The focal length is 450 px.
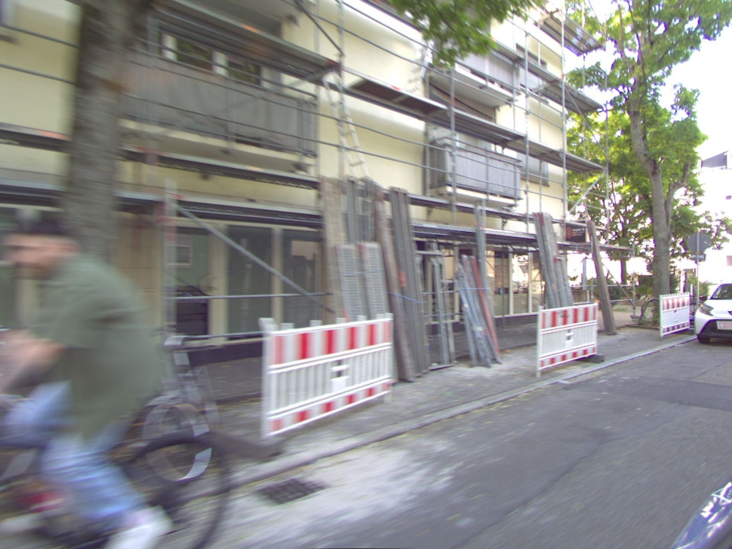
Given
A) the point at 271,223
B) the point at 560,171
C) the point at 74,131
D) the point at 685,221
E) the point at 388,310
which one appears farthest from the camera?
the point at 685,221

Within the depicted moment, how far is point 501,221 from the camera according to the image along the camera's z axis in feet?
42.8

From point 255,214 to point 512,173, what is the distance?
308 inches

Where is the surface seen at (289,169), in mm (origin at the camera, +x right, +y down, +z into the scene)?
(-1423, -1866, 8381)

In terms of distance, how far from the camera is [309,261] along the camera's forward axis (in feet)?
29.2

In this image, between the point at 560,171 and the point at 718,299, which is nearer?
the point at 718,299

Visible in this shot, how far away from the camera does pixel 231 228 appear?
785 centimetres

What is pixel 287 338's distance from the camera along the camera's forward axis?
8437 millimetres

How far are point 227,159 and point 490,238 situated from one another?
7.10 m

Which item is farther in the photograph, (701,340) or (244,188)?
(701,340)

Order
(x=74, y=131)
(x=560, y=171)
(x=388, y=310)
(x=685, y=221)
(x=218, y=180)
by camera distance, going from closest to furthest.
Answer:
(x=74, y=131) → (x=388, y=310) → (x=218, y=180) → (x=560, y=171) → (x=685, y=221)

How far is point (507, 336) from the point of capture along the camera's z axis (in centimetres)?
1091

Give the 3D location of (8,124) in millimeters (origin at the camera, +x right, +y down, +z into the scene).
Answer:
(-3865, -1564, 4858)

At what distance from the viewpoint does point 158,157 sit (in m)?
6.18

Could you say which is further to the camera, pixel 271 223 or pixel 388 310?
pixel 271 223

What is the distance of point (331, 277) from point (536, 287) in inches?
393

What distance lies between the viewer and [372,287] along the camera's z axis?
6567 millimetres

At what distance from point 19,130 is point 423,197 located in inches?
272

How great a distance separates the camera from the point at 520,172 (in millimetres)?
12348

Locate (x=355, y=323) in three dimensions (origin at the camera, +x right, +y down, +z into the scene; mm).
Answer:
(-125, 538, 5195)

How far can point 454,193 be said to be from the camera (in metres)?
9.81

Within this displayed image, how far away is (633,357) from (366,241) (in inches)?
239

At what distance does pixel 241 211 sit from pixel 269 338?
2540mm
